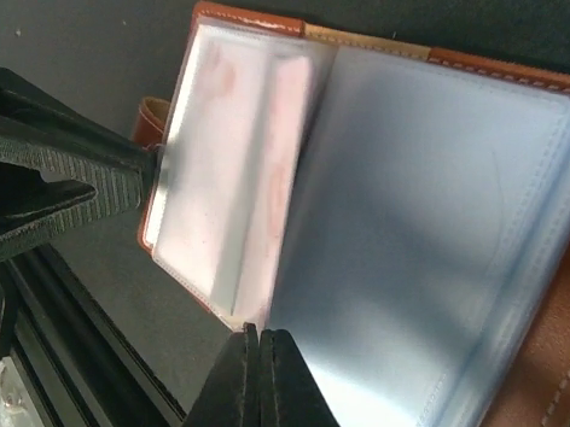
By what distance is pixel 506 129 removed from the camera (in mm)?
98

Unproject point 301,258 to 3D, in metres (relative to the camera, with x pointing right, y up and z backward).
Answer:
(0.004, -0.013, -0.136)

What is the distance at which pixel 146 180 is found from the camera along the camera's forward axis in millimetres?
176

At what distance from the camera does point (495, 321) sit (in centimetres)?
10.1

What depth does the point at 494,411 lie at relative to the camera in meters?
0.105

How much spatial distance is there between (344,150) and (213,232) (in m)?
0.057

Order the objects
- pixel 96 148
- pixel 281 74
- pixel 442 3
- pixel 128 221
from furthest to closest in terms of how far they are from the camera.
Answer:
pixel 128 221, pixel 96 148, pixel 281 74, pixel 442 3

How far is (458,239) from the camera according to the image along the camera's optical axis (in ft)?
0.345

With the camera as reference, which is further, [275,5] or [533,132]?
[275,5]

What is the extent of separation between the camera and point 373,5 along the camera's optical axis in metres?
0.131

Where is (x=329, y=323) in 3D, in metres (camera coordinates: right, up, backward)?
(0.012, -0.029, -0.128)

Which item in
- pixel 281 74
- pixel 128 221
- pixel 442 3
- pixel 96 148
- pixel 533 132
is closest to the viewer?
pixel 533 132

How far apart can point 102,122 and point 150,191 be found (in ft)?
0.257

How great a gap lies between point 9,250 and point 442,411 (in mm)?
150

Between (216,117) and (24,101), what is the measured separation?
0.075 meters

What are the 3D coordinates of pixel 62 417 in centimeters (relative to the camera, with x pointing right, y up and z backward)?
(-12.5, -11.5, -25.9)

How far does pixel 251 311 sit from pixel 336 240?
36 millimetres

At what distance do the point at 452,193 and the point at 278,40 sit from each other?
0.234 feet

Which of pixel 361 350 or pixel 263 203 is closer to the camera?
pixel 361 350

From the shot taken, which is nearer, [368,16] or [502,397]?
[502,397]

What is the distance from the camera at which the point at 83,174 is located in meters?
0.157

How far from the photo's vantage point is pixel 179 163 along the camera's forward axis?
172 mm

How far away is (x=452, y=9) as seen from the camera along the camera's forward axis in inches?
4.59
